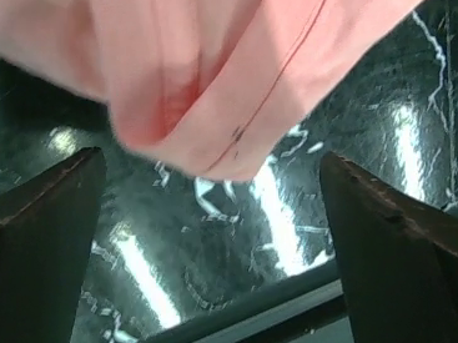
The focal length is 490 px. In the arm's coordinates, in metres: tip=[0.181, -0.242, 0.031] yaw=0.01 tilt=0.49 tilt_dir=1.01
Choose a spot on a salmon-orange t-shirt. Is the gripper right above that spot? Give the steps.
Salmon-orange t-shirt: pixel (206, 5)
Spot straight below the gripper: (208, 157)
Gap right in the image ≈ -0.001 m
Gap up in the image ≈ 0.048 m
Image right, in the arm's axes = (cos(yaw), sin(yaw)) = (cos(0.01), sin(0.01)) = (1.000, 0.010)
Image up, in the arm's axes = (-sin(yaw), cos(yaw)) = (-0.010, 1.000)
Move = gap right × image right + gap up × image up = -0.001 × (1.000, 0.010) + 0.048 × (-0.010, 1.000) = (-0.001, 0.048) m
Goal = tip + move = (0.181, -0.242) + (-0.001, 0.048) = (0.180, -0.194) m
Length of the move = √((-0.001)² + 0.048²) = 0.048 m
Lined up (within 0.02 m)? 0.048 ≥ 0.02, so no
